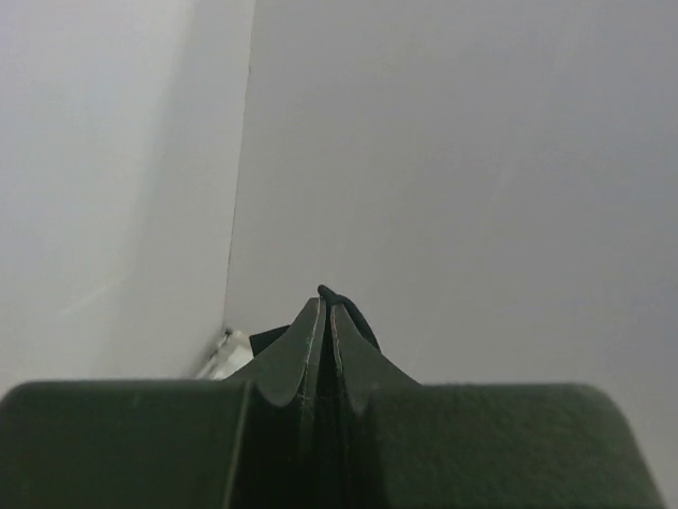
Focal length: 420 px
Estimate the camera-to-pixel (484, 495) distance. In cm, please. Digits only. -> 2.8
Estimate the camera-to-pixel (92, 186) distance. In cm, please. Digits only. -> 38.6
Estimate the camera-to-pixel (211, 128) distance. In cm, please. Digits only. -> 56.0
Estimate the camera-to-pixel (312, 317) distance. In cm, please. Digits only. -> 12.3
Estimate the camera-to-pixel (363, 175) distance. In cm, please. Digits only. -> 62.6
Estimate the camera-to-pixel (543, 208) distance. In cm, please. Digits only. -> 57.2
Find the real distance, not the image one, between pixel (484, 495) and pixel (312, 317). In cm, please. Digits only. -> 9.6
